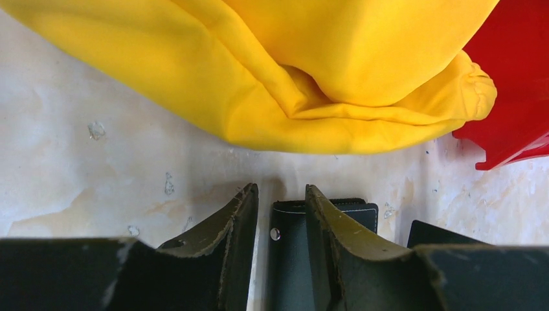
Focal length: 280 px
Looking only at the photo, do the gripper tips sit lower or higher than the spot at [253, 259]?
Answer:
Higher.
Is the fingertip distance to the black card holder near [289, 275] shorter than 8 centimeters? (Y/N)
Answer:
Y.
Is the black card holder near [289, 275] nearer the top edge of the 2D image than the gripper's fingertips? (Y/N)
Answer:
N.
